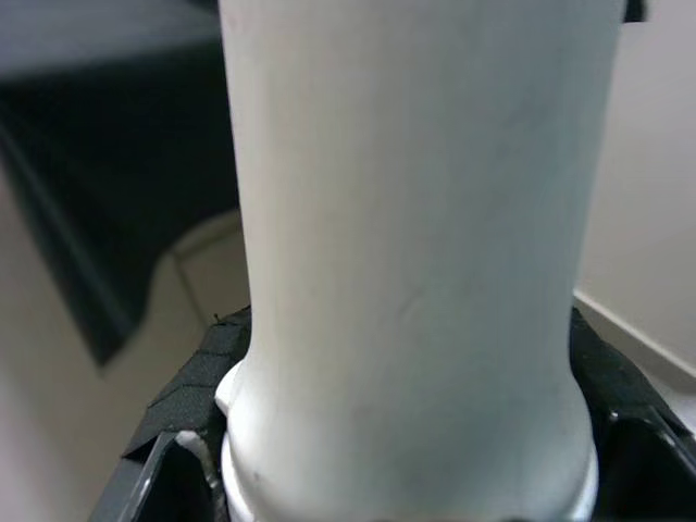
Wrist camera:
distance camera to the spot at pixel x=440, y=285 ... 5.5 cm
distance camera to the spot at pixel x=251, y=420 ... 6.0 cm
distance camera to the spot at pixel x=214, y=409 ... 6.5 cm
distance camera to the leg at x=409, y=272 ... 5.4 cm
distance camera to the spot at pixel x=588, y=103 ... 5.1 cm
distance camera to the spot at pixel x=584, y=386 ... 6.8 cm
